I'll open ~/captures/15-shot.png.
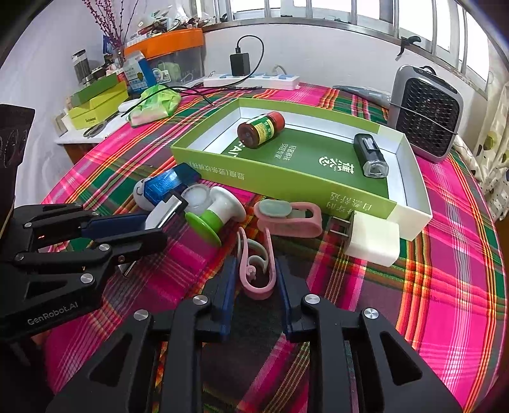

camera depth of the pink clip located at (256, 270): 12 cm
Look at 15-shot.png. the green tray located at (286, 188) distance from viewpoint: 15 cm
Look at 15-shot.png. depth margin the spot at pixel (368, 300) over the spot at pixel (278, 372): 2 cm
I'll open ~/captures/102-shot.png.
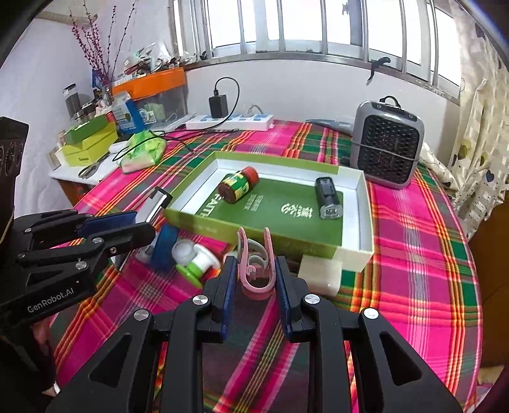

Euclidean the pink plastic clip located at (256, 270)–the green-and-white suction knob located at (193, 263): 8 cm
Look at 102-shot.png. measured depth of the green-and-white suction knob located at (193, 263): 17 cm
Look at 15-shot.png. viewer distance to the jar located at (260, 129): 20 cm
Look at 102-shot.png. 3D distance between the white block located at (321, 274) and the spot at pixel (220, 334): 12 cm
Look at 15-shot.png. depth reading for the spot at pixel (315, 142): 22 cm
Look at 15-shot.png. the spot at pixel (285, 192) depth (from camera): 15 cm
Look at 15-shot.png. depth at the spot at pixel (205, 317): 7 cm
